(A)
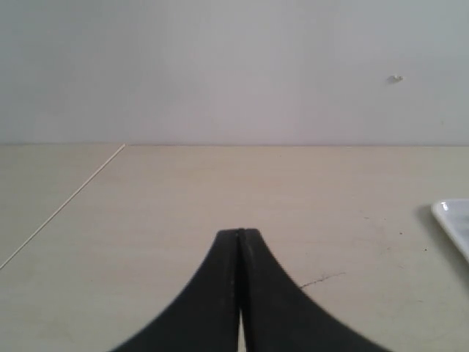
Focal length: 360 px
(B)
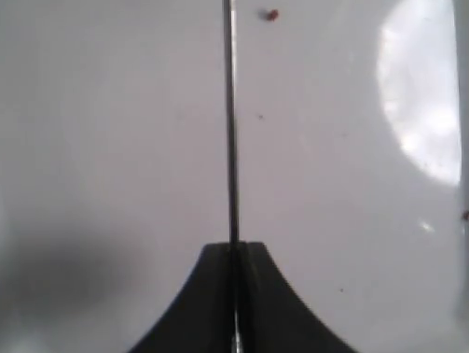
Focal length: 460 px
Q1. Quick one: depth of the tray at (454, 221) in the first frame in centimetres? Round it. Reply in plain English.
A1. The camera's distance to the tray at (454, 221) in the first frame comes out to 45 centimeters.

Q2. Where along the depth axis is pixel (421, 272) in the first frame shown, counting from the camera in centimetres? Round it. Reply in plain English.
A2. The photo places pixel (421, 272) in the first frame shown at a depth of 38 centimeters.

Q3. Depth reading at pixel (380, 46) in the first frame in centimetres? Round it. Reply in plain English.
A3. The camera is separated from pixel (380, 46) in the first frame by 59 centimeters.

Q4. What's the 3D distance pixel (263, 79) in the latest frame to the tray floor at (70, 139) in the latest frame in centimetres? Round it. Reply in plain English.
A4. The segment joining pixel (263, 79) in the latest frame and the tray floor at (70, 139) in the latest frame has a length of 6 centimeters.

